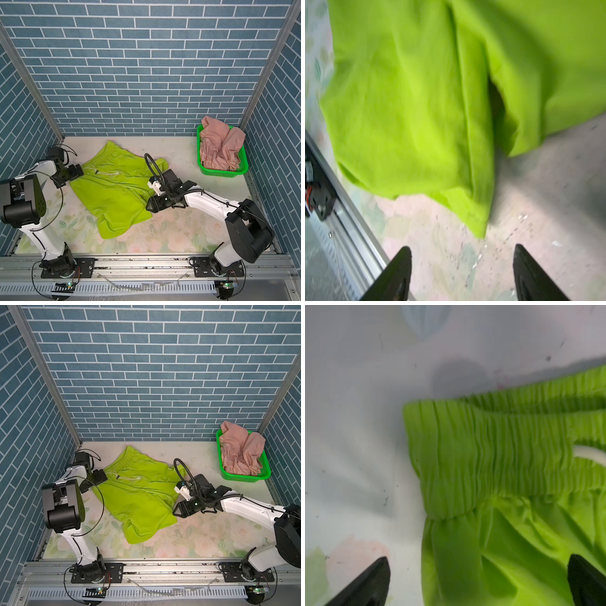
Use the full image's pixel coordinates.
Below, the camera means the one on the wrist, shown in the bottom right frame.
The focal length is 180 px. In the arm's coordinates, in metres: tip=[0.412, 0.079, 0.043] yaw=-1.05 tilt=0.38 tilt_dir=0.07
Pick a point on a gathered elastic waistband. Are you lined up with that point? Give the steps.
Gathered elastic waistband: pixel (492, 456)
Spot straight below the gripper: (471, 541)
Gap right in the image ≈ 0.016 m
Gap up in the image ≈ 0.047 m
Image right, in the arm's axes = (cos(yaw), sin(yaw)) = (cos(-1.05), sin(-1.05)) = (0.498, -0.867)
Image up, in the arm's axes = (-sin(yaw), cos(yaw)) = (0.867, 0.498)
Move = gap right × image right + gap up × image up = 0.016 × (0.498, -0.867) + 0.047 × (0.867, 0.498) = (0.049, 0.010) m
Goal = tip + move = (0.412, 0.079) + (0.049, 0.010) = (0.461, 0.089) m
Distance to move = √(0.049² + 0.010²) = 0.050 m
Lined up (within 0.02 m)? 0.050 ≥ 0.02, so no
